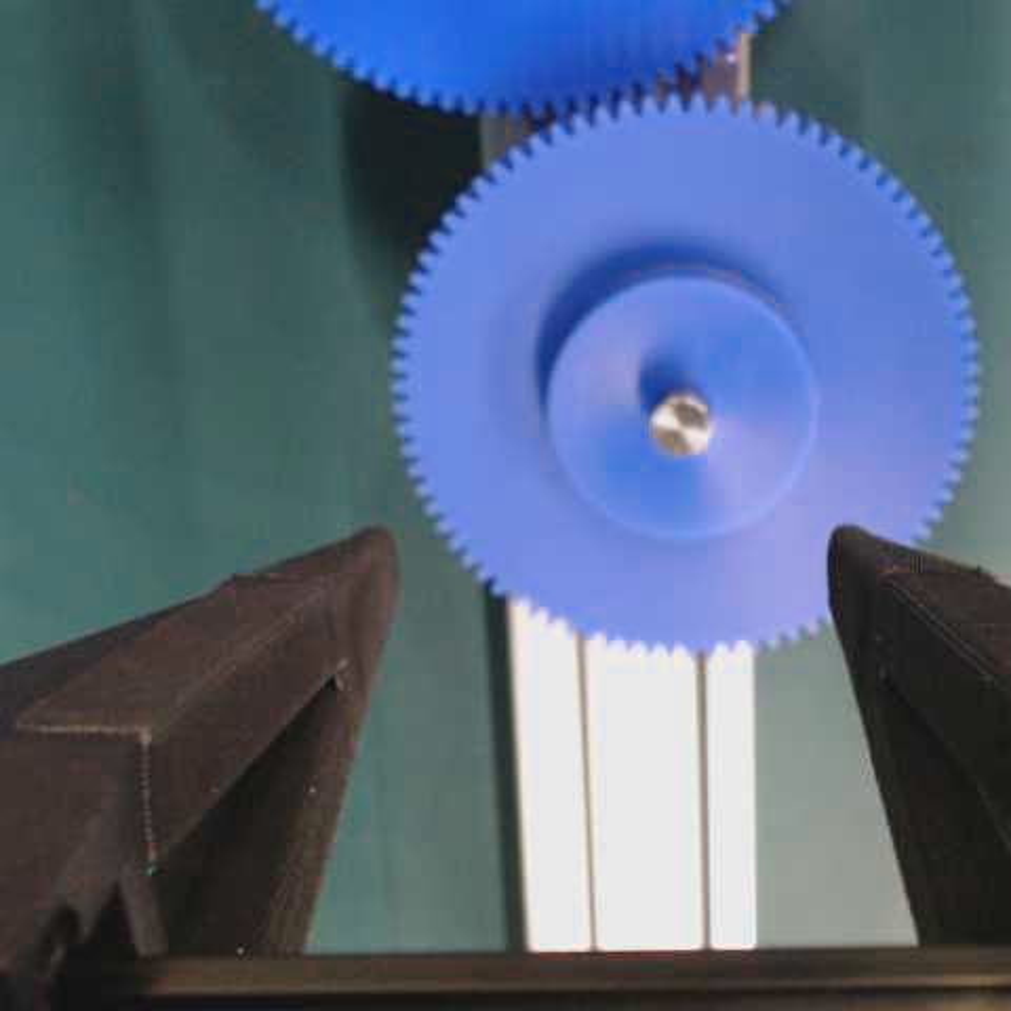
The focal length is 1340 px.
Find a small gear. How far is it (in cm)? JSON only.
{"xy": [843, 422], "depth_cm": 28.5}
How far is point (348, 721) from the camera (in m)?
0.15
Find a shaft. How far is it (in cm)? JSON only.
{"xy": [679, 422], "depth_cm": 26.7}
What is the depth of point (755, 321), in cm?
27.0
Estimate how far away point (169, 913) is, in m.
0.12
